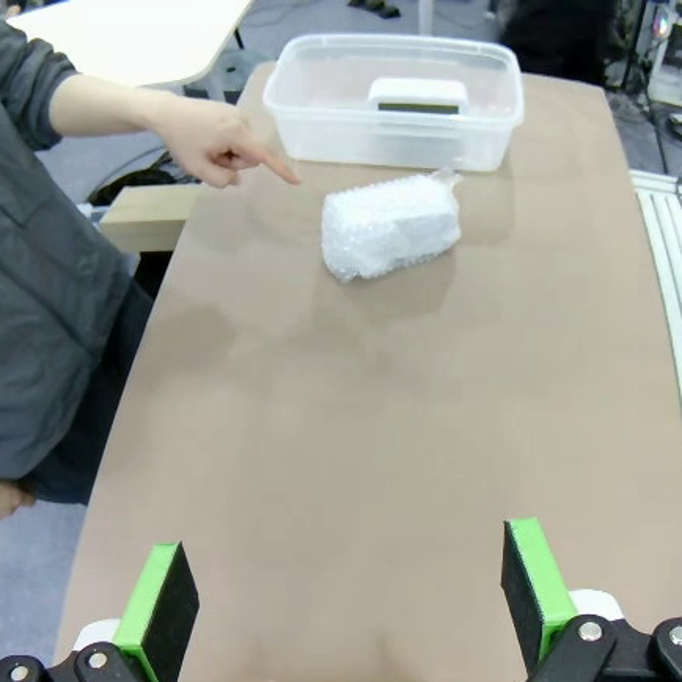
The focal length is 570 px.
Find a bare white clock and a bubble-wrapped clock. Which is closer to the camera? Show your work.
Bare white clock: at (418, 96), depth ≈ 69.5 cm
Bubble-wrapped clock: at (388, 228), depth ≈ 57.8 cm
Compare the depths: 57.8 < 69.5
Closer to the camera: bubble-wrapped clock
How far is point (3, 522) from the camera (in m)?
1.49
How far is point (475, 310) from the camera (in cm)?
61.0
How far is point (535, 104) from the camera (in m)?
0.79
